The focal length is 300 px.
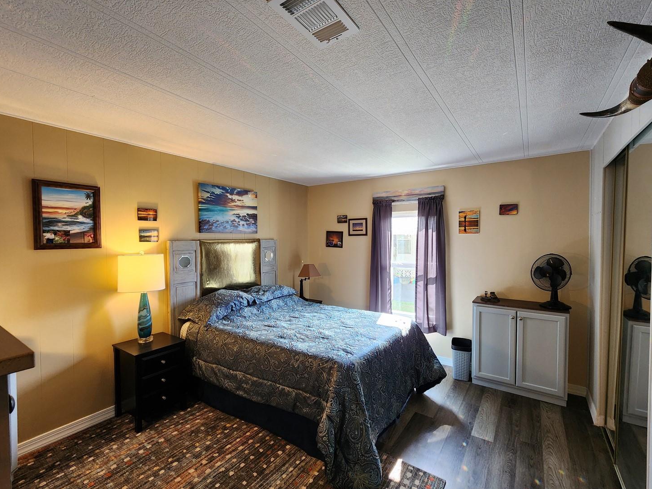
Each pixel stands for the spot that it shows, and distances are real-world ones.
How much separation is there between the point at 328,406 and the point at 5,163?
2877 millimetres

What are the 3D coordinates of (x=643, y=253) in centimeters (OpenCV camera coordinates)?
(176, 5, 158)

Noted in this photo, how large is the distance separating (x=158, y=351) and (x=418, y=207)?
3312 millimetres

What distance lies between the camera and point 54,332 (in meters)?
2.45

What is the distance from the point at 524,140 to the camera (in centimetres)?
268

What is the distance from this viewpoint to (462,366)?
3330mm

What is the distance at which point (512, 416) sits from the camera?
2628 millimetres

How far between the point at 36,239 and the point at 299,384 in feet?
7.57

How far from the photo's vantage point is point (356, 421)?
6.33ft

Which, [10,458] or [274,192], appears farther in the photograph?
[274,192]

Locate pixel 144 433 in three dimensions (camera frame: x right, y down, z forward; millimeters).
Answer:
(-1495, 1573, 2493)

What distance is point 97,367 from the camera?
8.83ft

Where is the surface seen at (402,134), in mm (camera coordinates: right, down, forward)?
(667, -948, 2525)

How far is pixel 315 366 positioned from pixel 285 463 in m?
0.72

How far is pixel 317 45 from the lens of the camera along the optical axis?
1373 mm

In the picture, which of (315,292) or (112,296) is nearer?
(112,296)

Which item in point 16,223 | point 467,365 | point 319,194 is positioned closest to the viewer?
point 16,223

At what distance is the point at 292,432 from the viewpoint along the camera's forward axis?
2.29 m

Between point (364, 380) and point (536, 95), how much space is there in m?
2.20

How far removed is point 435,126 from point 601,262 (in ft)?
6.02

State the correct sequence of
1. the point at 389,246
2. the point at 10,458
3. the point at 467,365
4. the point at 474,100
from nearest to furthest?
1. the point at 10,458
2. the point at 474,100
3. the point at 467,365
4. the point at 389,246

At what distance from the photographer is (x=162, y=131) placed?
8.35ft

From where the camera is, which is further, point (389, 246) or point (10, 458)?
point (389, 246)
